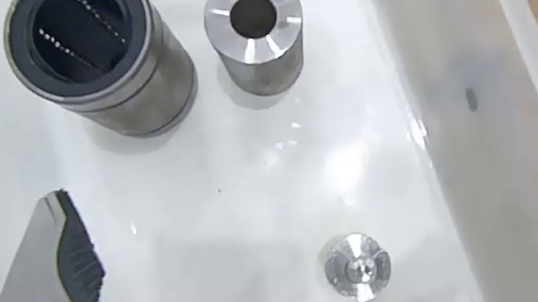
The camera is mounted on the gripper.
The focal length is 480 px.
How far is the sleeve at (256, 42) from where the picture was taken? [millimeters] Roughly 184 mm.
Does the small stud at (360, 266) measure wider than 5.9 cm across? No.
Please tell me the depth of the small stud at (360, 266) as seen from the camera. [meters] 0.226 m.
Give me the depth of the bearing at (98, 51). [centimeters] It's roughly 19.9 cm from the lens.
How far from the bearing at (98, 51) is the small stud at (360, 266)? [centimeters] Straight line: 15.0 cm.
